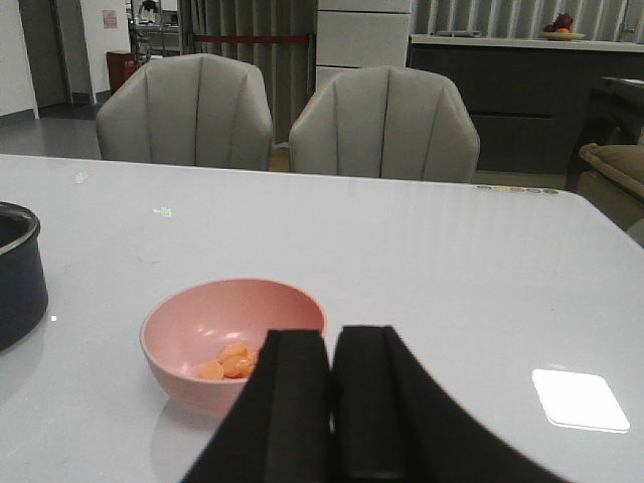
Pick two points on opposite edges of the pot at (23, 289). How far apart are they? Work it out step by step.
True span ≈ 12.1 cm
Edges: (24, 207), (24, 336)
Span in pixels = 336 − 207 = 129 px
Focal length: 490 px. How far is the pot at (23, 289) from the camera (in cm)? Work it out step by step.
Depth = focal length × true span / span in pixels = 490 × 12.1 / 129 = 46.0 cm
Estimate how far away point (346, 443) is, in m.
0.084
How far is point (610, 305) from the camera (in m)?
0.534
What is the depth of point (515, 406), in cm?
38.6
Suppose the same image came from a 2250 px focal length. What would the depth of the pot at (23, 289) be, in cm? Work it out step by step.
Depth = focal length × true span / span in pixels = 2250 × 12.1 / 129 = 211.0 cm
